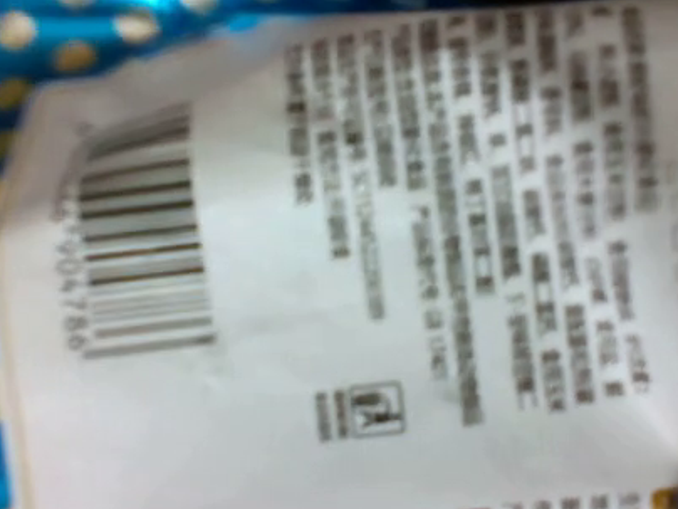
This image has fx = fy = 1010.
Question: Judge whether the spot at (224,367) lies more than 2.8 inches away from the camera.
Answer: Yes.

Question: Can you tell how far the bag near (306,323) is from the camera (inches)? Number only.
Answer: 4.4

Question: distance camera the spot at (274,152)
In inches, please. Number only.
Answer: 4.6

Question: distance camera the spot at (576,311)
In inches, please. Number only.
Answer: 4.4

